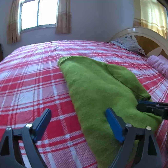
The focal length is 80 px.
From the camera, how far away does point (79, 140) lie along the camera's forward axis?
104mm

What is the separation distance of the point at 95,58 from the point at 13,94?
426mm

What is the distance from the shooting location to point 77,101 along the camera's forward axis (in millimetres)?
142

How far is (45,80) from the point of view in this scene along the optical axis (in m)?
0.221

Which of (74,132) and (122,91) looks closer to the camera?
(74,132)

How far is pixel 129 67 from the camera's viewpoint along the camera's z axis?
40.9cm

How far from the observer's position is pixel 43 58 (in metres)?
0.373

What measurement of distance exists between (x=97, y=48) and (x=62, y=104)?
0.691 meters

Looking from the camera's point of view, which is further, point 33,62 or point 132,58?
point 132,58

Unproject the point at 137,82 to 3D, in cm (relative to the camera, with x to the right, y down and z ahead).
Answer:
(15.9, -0.7, 19.6)

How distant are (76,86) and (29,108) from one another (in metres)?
0.115

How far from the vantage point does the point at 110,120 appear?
0.092 metres

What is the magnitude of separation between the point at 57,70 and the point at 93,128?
23.9cm

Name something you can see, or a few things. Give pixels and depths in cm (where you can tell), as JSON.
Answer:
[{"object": "rolled pink blanket", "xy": [161, 66]}, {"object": "red plaid bed sheet", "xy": [28, 84], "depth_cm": 19.5}, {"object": "curved headboard", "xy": [151, 38]}, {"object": "patterned pillow", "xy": [129, 44], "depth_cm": 94.3}, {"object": "green knit garment", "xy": [99, 88], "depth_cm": 16.0}]

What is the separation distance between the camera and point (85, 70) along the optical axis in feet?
0.683

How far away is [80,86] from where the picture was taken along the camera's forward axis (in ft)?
0.529

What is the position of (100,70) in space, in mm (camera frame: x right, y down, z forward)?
(48, -38, 224)

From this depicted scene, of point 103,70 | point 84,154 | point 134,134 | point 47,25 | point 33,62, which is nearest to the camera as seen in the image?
point 134,134
